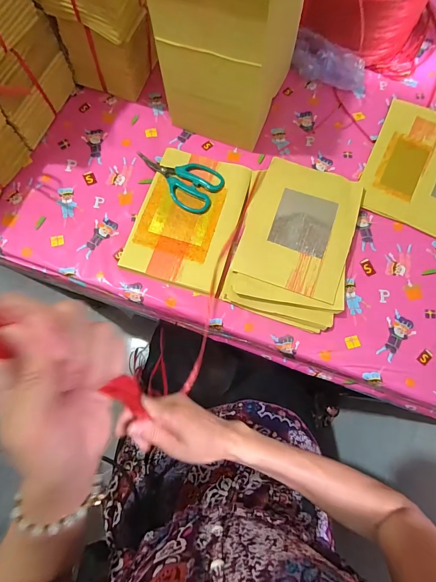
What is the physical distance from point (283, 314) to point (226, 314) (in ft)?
0.28

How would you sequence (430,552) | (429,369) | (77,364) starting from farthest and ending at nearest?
(429,369) → (430,552) → (77,364)

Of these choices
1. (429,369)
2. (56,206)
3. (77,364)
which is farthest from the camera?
(56,206)

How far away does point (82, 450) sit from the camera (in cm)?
18.6

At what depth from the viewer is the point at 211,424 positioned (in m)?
0.36

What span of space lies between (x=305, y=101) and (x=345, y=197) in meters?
0.24

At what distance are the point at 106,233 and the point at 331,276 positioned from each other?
1.207ft

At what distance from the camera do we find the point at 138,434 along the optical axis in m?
0.33

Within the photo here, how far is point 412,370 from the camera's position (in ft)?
1.51

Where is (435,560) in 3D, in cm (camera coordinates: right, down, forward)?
(20.1, 24.9, 28.7)

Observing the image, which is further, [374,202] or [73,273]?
[374,202]

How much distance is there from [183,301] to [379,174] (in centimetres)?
41.6

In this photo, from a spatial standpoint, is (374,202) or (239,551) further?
(374,202)

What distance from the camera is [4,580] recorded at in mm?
273

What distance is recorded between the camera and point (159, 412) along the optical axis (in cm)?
33.2

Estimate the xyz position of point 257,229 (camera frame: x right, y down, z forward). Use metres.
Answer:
(0.063, -0.097, 0.486)

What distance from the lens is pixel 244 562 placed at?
27.9 cm

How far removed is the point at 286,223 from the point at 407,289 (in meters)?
0.22

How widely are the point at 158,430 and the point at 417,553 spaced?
278mm

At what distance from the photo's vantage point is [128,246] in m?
0.49

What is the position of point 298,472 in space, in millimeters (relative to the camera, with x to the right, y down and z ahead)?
(93, 210, 358)

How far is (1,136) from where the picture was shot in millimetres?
487
